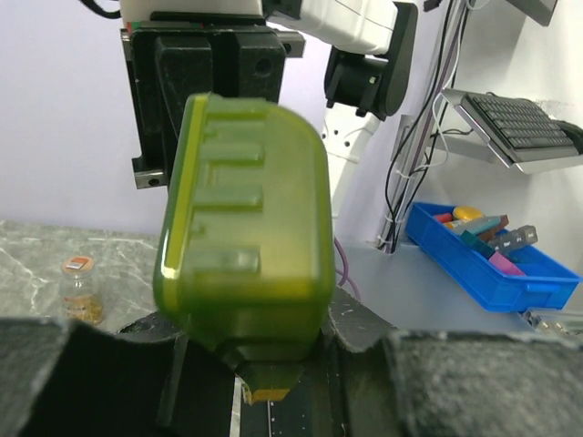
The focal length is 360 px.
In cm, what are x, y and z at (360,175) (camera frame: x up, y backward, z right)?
(10.1, -79.3, 15.5)

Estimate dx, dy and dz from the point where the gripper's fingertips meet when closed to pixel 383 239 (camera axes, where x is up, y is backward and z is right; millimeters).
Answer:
(-27, -685, 225)

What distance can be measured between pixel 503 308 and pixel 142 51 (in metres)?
0.741

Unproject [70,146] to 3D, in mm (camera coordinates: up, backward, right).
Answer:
(148, -698, -434)

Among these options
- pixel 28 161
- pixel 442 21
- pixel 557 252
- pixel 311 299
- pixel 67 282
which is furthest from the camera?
pixel 557 252

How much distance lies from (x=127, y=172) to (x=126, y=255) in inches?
7.10

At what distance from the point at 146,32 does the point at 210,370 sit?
0.124 metres

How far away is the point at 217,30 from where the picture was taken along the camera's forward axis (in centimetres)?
14.5

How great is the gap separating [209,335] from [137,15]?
13.8cm

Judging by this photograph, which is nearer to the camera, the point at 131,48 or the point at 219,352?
the point at 219,352

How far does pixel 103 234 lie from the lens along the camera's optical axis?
0.716 m

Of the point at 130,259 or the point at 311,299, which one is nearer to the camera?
the point at 311,299

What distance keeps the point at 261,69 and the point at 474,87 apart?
83.8cm

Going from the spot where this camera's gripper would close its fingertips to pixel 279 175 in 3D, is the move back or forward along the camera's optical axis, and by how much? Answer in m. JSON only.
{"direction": "back", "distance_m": 0.081}

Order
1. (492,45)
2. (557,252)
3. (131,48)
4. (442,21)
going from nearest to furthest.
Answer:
1. (131,48)
2. (442,21)
3. (492,45)
4. (557,252)

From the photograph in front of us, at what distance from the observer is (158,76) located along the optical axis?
0.142m

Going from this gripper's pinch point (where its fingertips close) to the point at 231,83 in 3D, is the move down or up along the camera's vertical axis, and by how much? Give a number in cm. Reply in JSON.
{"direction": "up", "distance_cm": 7.6}

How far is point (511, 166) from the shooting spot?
528mm

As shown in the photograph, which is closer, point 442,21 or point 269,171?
point 269,171

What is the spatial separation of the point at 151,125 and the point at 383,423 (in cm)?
15.8

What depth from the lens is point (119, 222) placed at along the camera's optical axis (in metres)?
0.778

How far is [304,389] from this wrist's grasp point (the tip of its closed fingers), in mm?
369

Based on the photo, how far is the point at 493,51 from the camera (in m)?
0.791

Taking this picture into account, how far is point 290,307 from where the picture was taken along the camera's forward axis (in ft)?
0.198

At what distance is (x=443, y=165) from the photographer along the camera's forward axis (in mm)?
898

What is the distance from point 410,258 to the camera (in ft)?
2.703

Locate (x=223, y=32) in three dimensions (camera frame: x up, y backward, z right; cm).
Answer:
(7.7, -14.5, -2.7)
